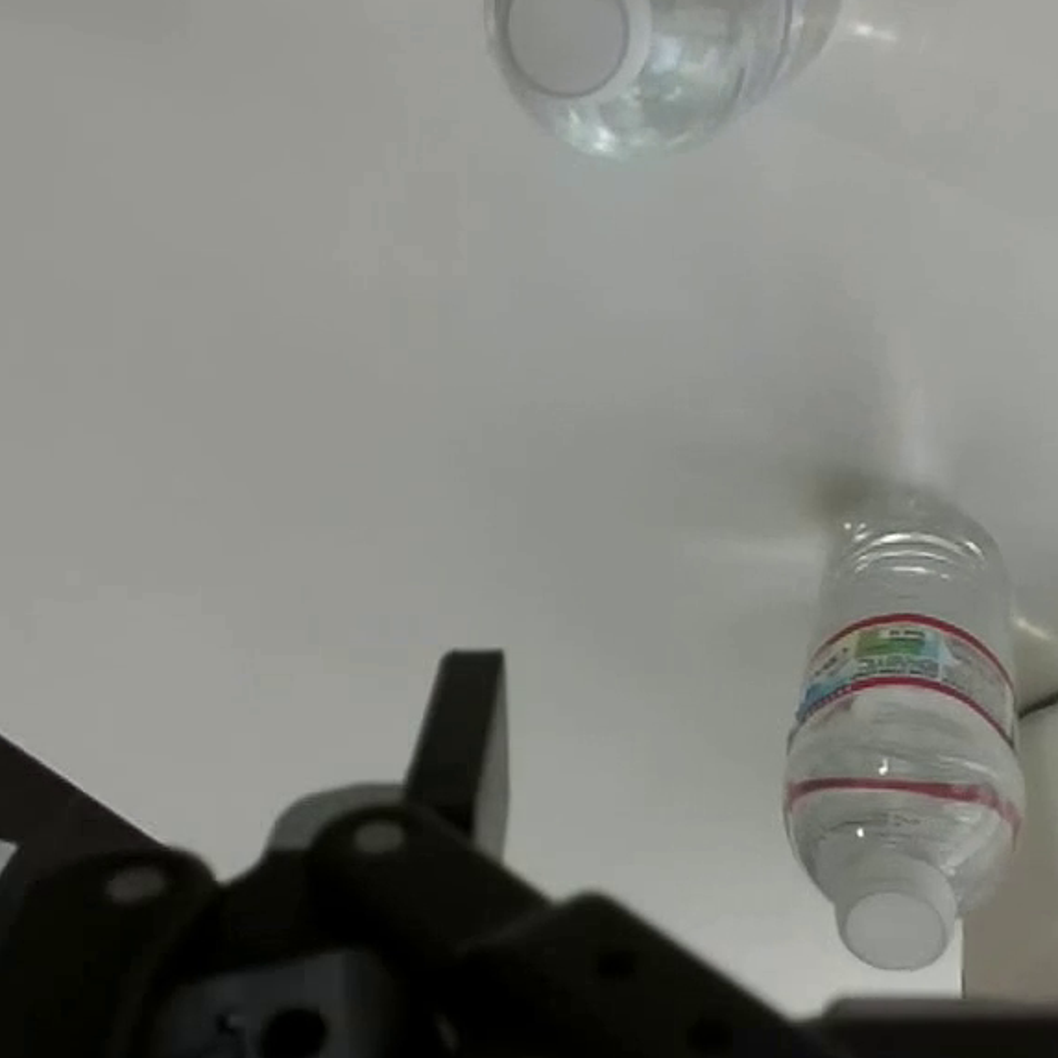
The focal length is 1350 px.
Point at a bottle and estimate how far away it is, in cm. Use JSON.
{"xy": [905, 778], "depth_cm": 34.9}
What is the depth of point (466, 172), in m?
0.47
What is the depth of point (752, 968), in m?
0.59
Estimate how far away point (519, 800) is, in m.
0.58
